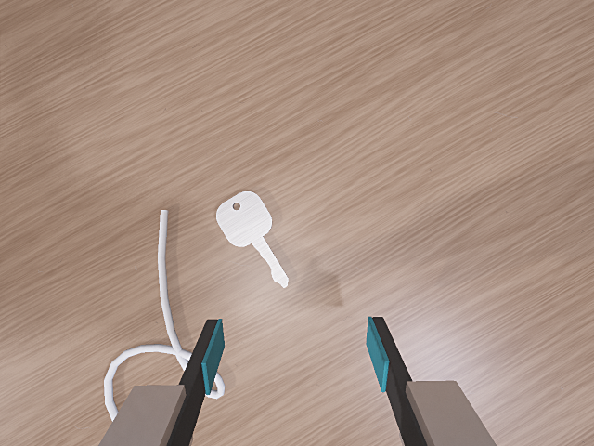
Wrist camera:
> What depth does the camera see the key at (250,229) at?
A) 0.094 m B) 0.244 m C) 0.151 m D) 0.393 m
C) 0.151 m
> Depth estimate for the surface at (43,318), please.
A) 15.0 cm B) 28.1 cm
A) 15.0 cm
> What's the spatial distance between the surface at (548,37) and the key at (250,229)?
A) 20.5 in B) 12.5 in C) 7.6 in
C) 7.6 in
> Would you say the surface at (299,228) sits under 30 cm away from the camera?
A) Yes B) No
A) Yes
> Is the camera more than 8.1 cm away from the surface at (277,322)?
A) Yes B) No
A) Yes
